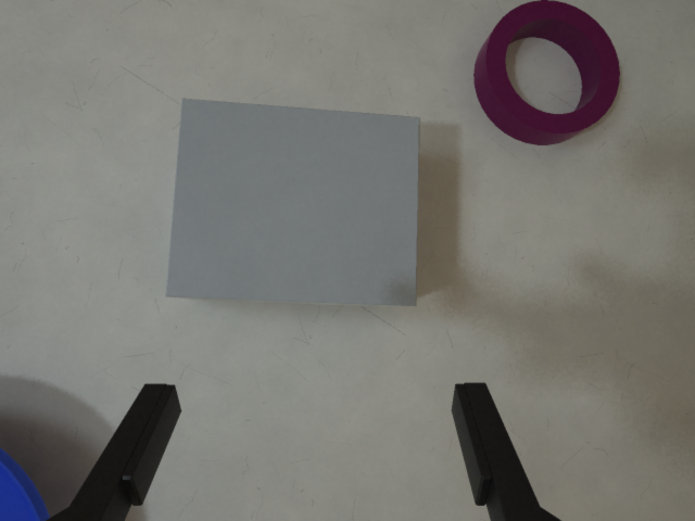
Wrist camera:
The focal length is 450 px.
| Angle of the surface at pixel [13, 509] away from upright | 90 degrees |
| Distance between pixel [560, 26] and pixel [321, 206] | 9.8in |
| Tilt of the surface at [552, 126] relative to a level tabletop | 1 degree |
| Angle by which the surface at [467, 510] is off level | 0 degrees |
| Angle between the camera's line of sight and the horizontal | 81 degrees |
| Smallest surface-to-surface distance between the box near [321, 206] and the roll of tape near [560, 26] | 3.1in |
